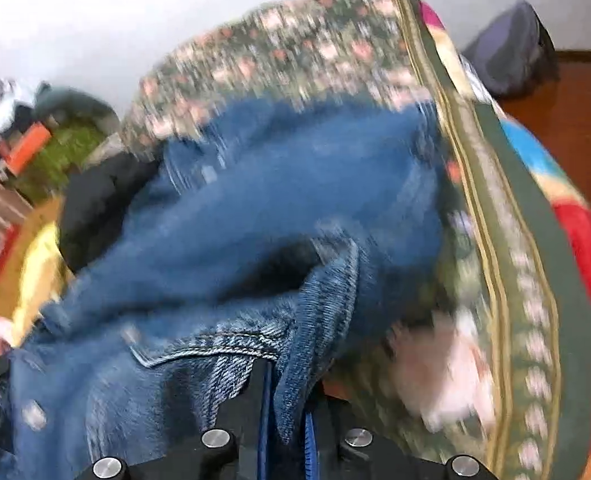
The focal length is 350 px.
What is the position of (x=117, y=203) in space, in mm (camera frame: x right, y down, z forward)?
(-275, -64, 488)

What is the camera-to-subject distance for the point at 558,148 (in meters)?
0.898

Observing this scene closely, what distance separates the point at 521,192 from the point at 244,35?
0.746 m

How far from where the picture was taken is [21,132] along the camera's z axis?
4.172 feet

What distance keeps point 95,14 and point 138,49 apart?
0.318m

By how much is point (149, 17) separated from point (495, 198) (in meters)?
1.707

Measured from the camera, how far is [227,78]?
72.5 centimetres

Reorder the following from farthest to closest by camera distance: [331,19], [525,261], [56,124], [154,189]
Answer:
1. [56,124]
2. [331,19]
3. [154,189]
4. [525,261]

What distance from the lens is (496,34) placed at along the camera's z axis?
3.375 ft

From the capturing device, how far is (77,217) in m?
0.514

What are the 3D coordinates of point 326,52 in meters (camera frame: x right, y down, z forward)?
(0.070, -0.400, 0.659)

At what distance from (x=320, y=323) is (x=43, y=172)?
1.882 m

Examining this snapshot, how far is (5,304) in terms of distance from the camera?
71.7 centimetres

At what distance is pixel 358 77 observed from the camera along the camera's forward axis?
0.592 m

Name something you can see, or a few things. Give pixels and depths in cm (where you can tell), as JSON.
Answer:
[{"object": "blue denim jacket", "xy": [267, 229]}, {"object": "flowered cover", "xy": [306, 44], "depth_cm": 66.5}, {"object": "black garment", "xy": [99, 207], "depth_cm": 48.9}, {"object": "grey bag", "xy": [514, 55], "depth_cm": 100.6}]

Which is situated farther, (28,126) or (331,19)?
(28,126)

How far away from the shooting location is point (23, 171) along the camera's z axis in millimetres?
1375

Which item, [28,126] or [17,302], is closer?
[17,302]
